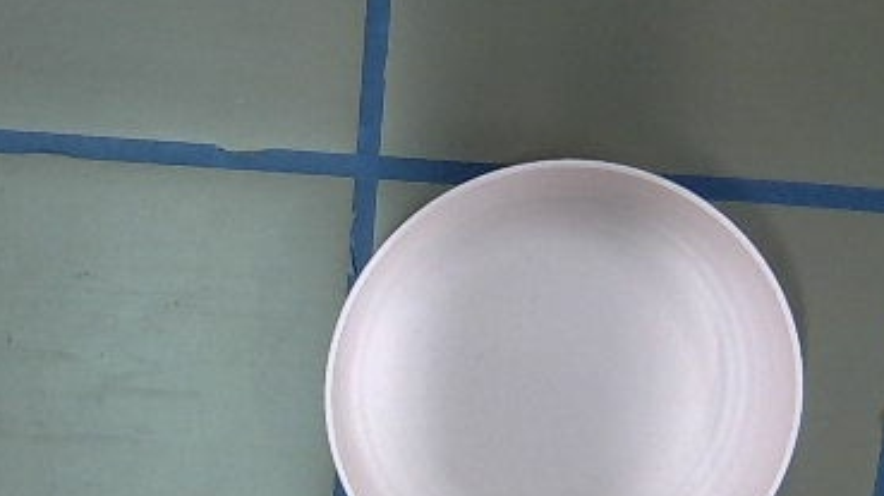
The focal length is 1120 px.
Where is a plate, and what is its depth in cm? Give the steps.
Position in the image: (564, 367)
Edge pixels: (327, 391), (801, 391)
Span in pixels = 801 − 327 = 474 px
Real span ≈ 19.7 cm
Distance from the camera = focal length × real span / span in pixels = 1120 × 19.7 / 474 = 46.5 cm
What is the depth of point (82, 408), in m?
0.496
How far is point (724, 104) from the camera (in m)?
0.467
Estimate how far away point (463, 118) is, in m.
0.469
